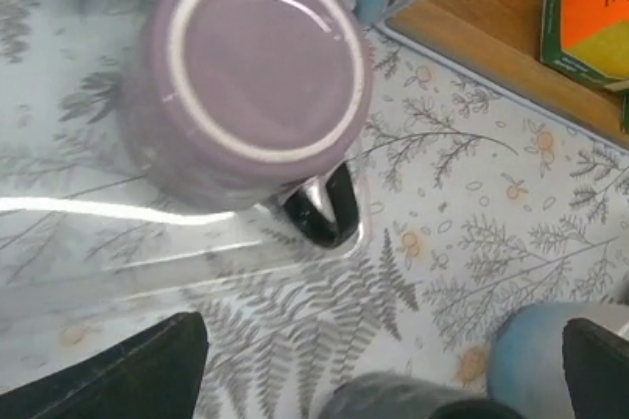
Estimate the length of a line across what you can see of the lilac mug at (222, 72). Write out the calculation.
True size ≈ 7.9 cm
Edge pixels: (140, 49), (365, 114)
Apparent size = √((365 − 140)² + (114 − 49)²) = 234 px
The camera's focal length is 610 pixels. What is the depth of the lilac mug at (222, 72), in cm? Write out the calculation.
Depth = focal length × true size ÷ apparent size = 610 × 7.9 ÷ 234 = 20.6 cm
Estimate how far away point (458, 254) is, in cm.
35.4
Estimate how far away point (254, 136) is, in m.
0.21
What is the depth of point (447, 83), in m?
0.35
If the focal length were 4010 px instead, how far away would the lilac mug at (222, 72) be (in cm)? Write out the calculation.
Depth = focal length × true size ÷ apparent size = 4010 × 7.9 ÷ 234 = 135.4 cm
